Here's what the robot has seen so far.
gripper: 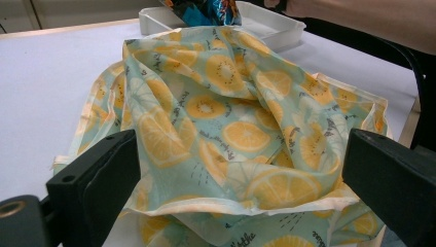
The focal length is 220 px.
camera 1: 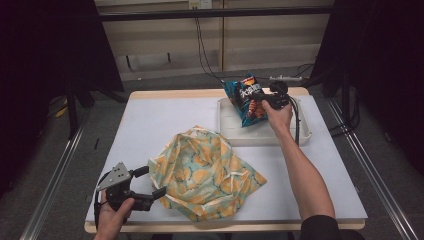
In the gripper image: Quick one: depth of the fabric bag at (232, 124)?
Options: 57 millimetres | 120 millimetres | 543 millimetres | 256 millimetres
256 millimetres
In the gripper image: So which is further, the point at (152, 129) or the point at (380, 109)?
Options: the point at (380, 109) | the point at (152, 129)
the point at (380, 109)
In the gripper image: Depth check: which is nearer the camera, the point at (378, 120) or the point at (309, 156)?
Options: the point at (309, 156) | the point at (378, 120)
the point at (309, 156)
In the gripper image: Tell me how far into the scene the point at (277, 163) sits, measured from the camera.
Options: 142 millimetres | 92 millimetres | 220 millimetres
220 millimetres
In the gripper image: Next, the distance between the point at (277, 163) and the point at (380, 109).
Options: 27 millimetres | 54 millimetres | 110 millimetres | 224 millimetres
110 millimetres
